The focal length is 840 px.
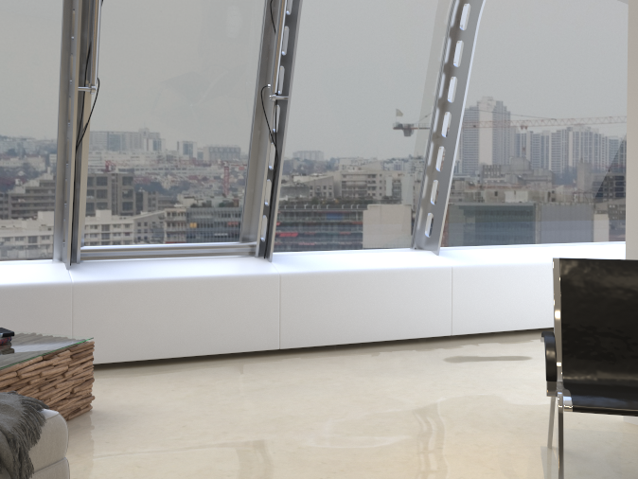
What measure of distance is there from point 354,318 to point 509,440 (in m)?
2.36

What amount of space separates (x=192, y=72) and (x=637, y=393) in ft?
12.4

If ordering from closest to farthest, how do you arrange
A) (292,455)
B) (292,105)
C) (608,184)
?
1. (292,455)
2. (292,105)
3. (608,184)

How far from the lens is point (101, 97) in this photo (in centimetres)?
589

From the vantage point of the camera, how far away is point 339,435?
4.49 m

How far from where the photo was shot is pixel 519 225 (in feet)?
25.8

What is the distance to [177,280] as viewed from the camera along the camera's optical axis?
6048mm

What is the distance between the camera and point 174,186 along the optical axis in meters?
6.35

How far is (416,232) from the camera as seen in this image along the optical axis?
739 cm

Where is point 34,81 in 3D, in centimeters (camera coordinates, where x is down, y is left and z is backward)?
(-109, 196, -567)

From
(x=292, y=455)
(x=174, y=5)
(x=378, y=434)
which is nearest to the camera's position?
(x=292, y=455)

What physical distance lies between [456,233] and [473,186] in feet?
1.46

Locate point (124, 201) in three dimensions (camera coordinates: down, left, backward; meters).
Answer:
(-0.29, 1.46, -6.24)

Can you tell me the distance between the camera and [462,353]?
662 cm

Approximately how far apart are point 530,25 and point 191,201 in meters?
3.26

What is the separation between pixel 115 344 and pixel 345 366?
64.6 inches

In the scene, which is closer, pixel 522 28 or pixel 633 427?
pixel 633 427

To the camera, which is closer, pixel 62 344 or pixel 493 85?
pixel 62 344

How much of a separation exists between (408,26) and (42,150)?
3003 millimetres

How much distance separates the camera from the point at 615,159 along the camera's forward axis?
26.4 ft

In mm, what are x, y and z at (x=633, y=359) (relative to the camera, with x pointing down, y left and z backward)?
(565, -1491, -4083)

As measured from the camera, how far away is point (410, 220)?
24.1 feet

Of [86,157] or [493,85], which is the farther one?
[493,85]
